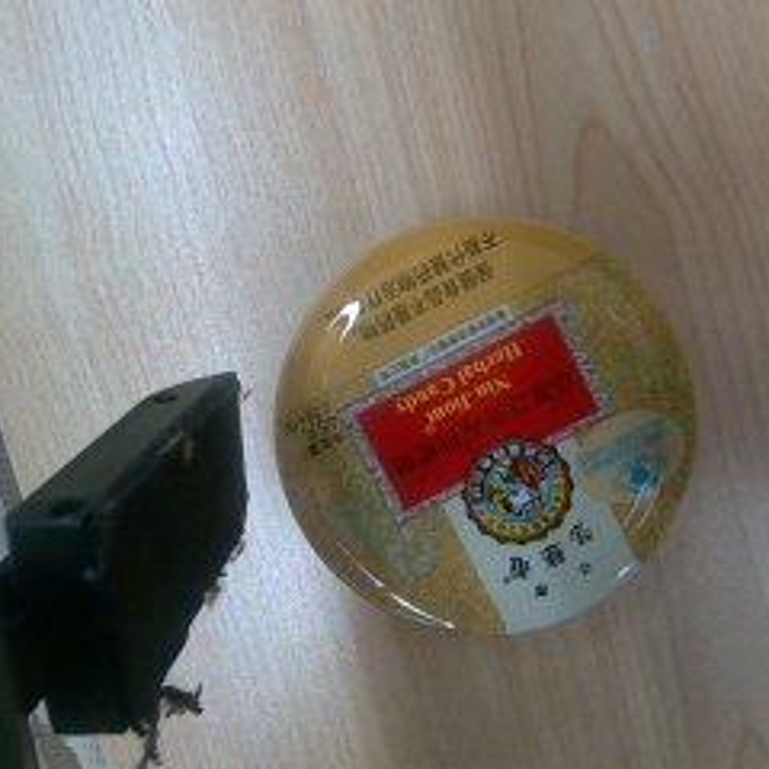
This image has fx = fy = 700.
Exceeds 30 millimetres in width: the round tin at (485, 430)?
yes
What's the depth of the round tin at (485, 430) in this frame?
I'd estimate 11.5 centimetres.
